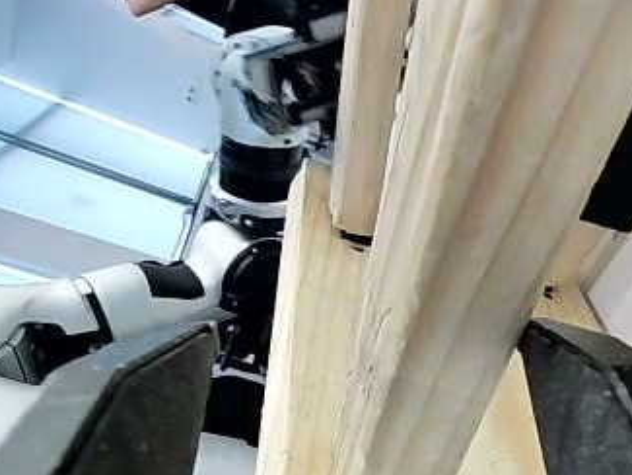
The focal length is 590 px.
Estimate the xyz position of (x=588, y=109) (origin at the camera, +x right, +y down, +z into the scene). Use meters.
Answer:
(0.030, -0.014, 0.066)

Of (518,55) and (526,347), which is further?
(526,347)

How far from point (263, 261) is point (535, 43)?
1.252 ft

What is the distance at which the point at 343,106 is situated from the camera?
8.33 inches

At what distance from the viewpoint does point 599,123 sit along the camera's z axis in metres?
0.07

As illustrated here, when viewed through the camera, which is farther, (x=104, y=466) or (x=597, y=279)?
(x=597, y=279)

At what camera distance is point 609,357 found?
7.1 cm

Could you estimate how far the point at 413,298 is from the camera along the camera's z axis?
0.08 meters

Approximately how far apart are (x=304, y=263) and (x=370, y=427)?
107 mm

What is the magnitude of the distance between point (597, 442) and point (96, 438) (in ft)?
0.19

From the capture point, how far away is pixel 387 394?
9.2 cm

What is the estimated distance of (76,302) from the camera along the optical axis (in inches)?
15.60

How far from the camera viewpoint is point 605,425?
0.213ft

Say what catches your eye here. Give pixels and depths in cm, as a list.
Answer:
- leg [487,201]: 7.1 cm

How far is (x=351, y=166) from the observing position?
0.21 metres

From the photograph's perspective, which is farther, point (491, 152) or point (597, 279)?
point (597, 279)

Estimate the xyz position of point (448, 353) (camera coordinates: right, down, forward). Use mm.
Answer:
(20, 17, 86)
